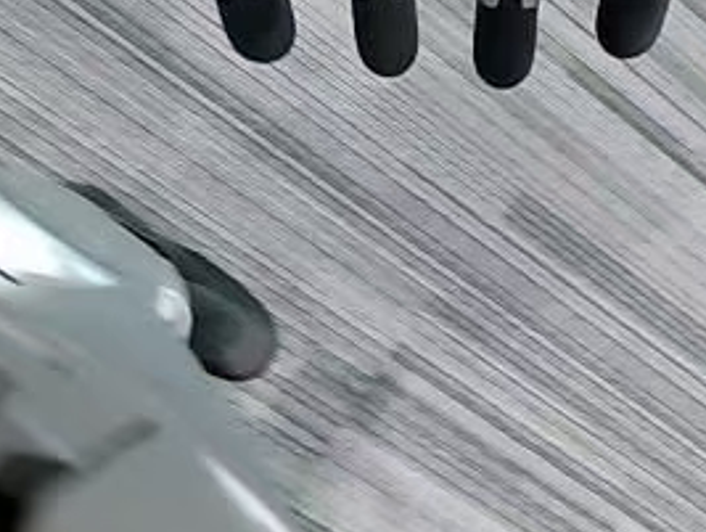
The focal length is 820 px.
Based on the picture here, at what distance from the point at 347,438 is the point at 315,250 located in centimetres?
14.3

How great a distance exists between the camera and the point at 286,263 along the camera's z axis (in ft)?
2.023

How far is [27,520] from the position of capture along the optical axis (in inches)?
6.91

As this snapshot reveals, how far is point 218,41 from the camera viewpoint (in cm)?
59.9

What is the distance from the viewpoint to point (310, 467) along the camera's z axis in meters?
0.632

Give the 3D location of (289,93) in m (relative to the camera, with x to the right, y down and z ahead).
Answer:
(-0.044, -0.123, 0.604)

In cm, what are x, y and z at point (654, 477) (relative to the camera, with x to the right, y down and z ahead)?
(24.2, 17.2, 64.2)

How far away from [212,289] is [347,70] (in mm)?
184

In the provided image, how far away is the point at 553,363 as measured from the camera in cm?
63.2

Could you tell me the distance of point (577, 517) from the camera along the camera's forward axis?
64.3cm

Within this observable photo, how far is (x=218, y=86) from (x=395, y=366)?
238 millimetres

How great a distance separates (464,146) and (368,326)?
15.3 cm

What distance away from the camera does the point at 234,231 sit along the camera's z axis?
0.613 meters

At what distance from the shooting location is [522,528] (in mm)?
642

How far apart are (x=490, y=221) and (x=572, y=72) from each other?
0.131 meters

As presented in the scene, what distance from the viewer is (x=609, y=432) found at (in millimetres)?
638

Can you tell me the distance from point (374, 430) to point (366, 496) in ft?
0.166

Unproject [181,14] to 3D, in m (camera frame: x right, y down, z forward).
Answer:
(-0.115, -0.173, 0.597)
